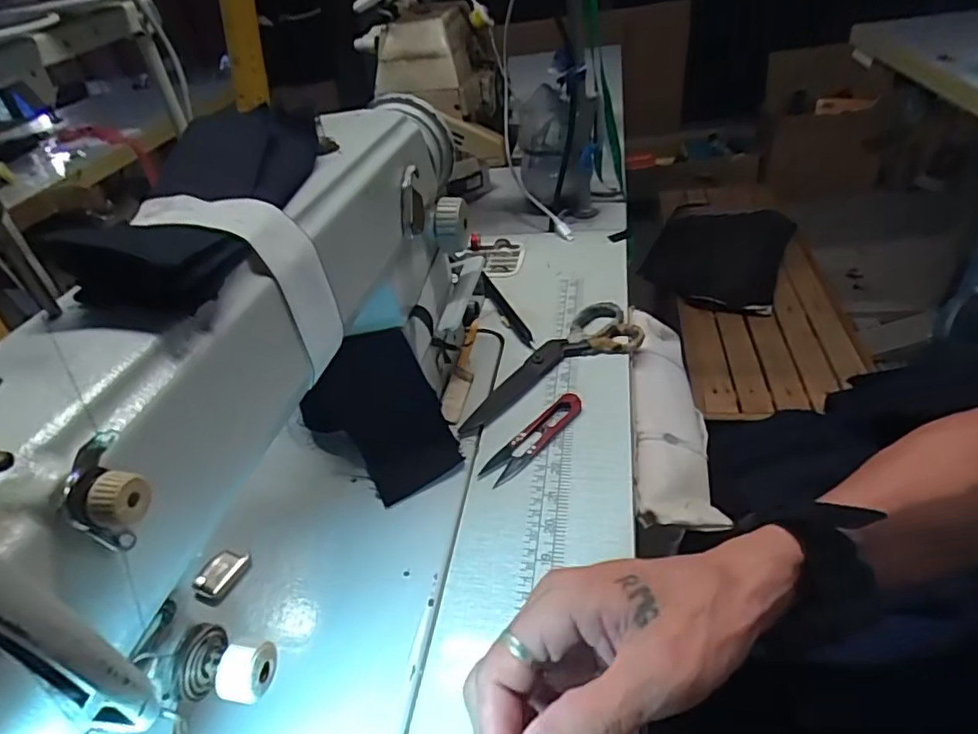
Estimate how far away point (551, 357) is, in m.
0.491
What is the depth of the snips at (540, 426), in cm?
44.1
